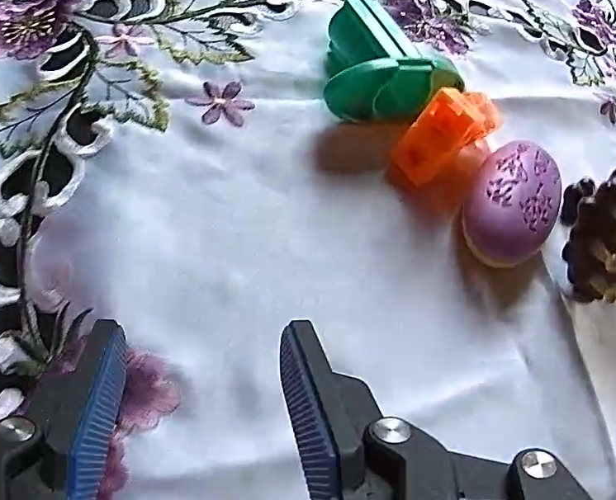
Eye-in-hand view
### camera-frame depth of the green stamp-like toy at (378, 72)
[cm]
20.2cm

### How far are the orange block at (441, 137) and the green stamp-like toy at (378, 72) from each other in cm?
3.8cm

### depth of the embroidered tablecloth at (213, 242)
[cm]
18.1cm

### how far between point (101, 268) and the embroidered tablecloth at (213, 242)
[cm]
4.1cm

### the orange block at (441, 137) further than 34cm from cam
No

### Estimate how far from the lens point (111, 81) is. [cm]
20.5cm

